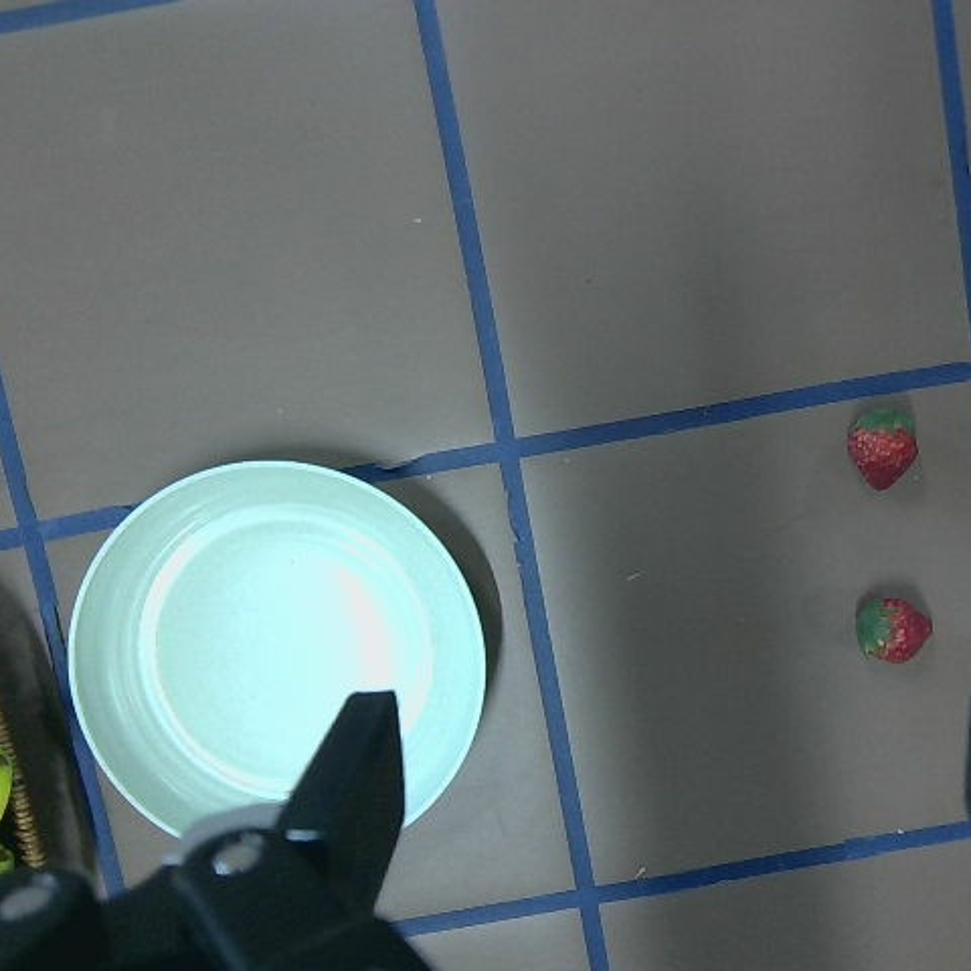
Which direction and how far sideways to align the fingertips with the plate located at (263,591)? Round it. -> 18 cm left.
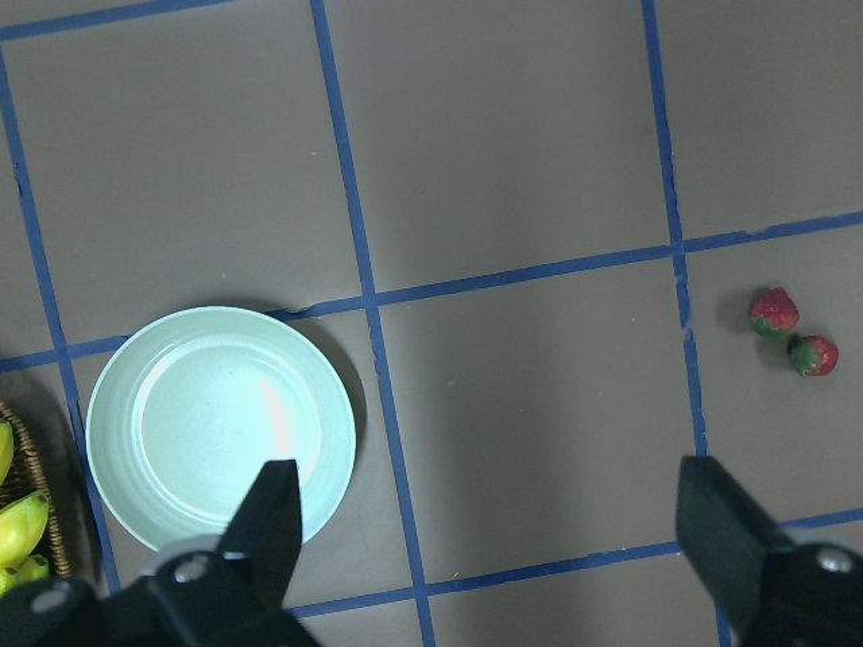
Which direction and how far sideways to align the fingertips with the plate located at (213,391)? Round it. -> 19 cm left.
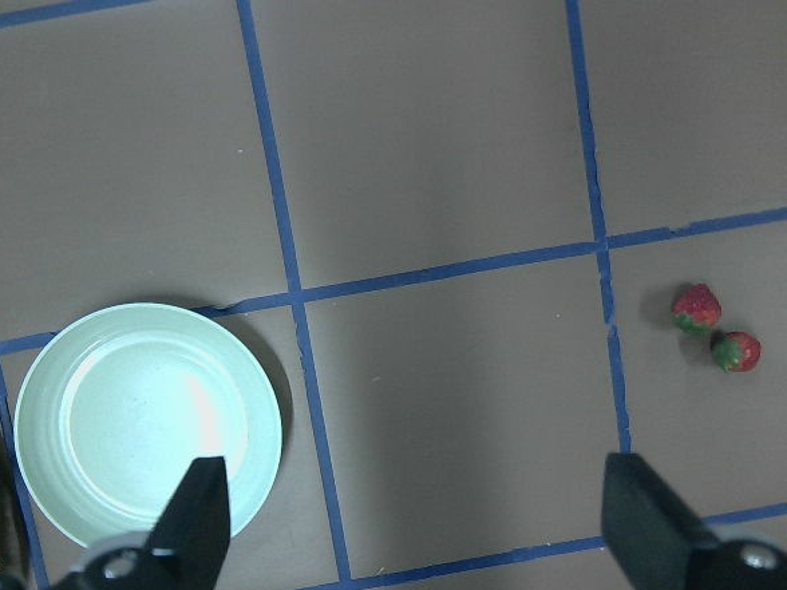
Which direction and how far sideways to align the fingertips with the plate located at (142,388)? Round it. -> 19 cm left.
